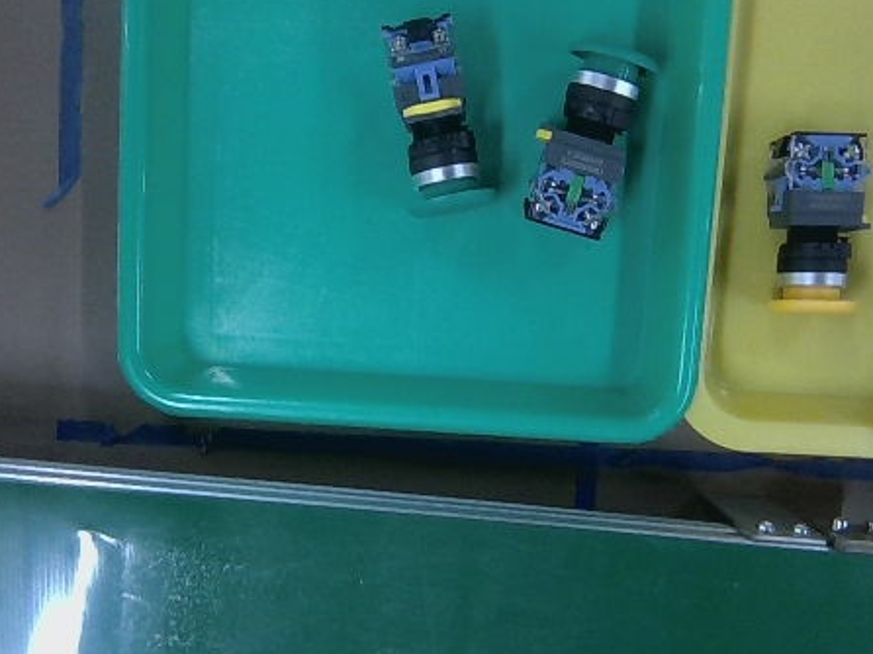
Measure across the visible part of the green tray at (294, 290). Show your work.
Actual size ≈ 24.9 cm
Edge pixels: (123, 154), (715, 169)
Size in the image = √((715 − 123)² + (169 − 154)²) = 592 px
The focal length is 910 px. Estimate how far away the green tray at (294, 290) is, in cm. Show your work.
Distance = focal length × actual size / size in the image = 910 × 24.9 / 592 = 38.3 cm
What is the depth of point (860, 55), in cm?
40.7
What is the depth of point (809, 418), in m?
0.409
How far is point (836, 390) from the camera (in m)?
0.429
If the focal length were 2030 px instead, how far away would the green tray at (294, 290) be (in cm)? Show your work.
Distance = focal length × actual size / size in the image = 2030 × 24.9 / 592 = 85.4 cm
